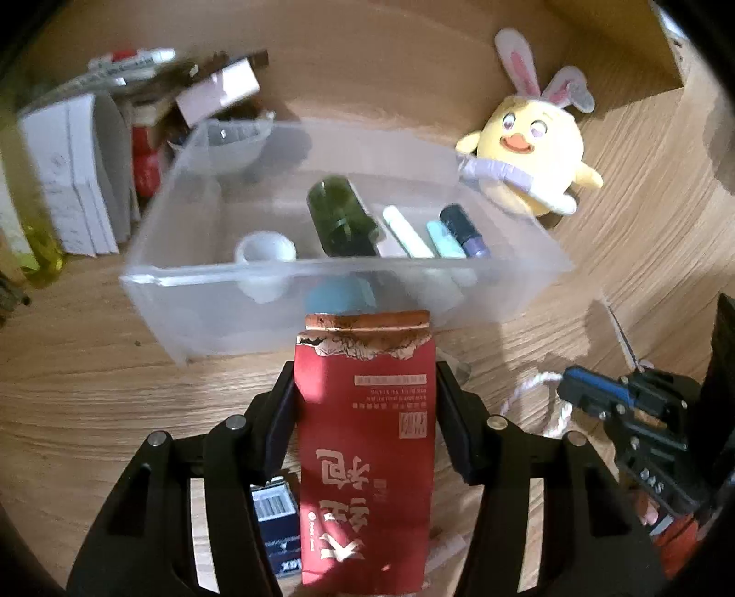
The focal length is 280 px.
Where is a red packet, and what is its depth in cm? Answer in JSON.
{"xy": [368, 441], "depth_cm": 9.6}
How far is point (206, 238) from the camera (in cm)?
17.9
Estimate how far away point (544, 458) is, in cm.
6.1
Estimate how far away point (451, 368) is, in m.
0.167
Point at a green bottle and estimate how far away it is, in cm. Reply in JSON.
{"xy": [342, 218], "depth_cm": 17.8}
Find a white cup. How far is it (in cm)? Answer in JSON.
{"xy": [265, 250], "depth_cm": 16.8}
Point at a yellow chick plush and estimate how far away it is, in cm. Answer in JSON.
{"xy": [528, 152], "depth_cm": 27.4}
